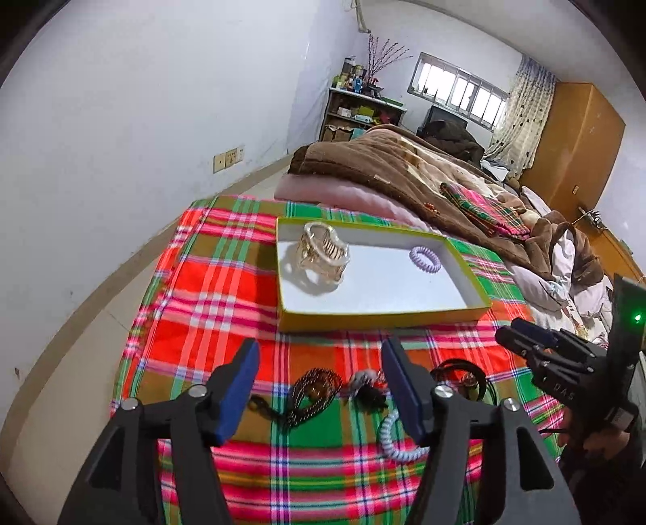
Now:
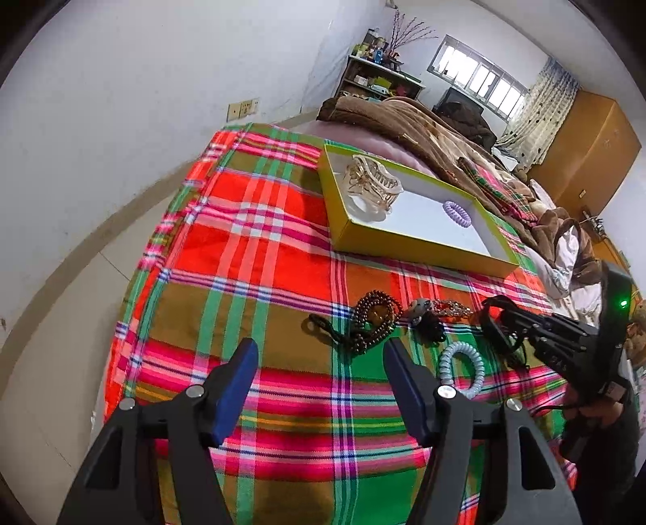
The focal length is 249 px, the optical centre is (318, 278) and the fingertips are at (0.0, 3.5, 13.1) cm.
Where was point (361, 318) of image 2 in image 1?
[297, 396]
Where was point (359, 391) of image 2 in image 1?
[296, 455]
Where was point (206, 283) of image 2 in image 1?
[171, 372]
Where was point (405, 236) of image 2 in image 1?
[344, 314]
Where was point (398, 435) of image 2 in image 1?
[331, 492]
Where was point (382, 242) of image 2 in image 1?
[322, 322]
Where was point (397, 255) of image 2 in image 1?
[344, 327]
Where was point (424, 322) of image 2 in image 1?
[363, 393]
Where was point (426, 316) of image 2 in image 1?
[365, 388]
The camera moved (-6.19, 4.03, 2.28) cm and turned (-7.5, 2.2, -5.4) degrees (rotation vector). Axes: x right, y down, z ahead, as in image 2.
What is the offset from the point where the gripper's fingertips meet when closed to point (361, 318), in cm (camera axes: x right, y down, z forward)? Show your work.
In image 1: (297, 396)
Lens distortion: small
With the camera's turn undone = (297, 396) rotated by (7.5, -2.2, 5.4) degrees = (280, 356)
Shift in x = 280 - 361 = -81 px
Pixels from centre = 280 - 318 = -38 px
Depth = (focal length * move right - pixels from centre * move ahead) / shift = (249 * (-6.19) - (-38) * 2.28) / (-81) = (-1541.31 - (-86.64)) / (-81) = -1454.67 / (-81) = 18.0 cm
Right of the camera = (x - centre x) * depth / focal length = (361 - 318) * 18.0 / 249 = 3.1 cm
Down from the camera = (y - centre y) * depth / focal length = (318 - 278) * 18.0 / 249 = 2.9 cm
Offset = (right, down, depth) - fingertips = (3.1, 2.9, 18.0) - (0.0, 3.5, 13.1) = (3.1, -0.6, 4.9) cm
Between the fingers? no
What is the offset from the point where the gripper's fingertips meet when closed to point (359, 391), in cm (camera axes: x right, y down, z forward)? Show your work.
In image 1: (296, 455)
Lens distortion: too large to triangulate
Depth ≈ 14.6 cm
Right of the camera ≈ 2.6 cm
Down from the camera ≈ 7.2 cm
Offset = (right, down, depth) - fingertips = (2.6, 7.2, 14.6) - (0.0, 3.5, 13.1) = (2.6, 3.7, 1.5) cm
Between the fingers? no
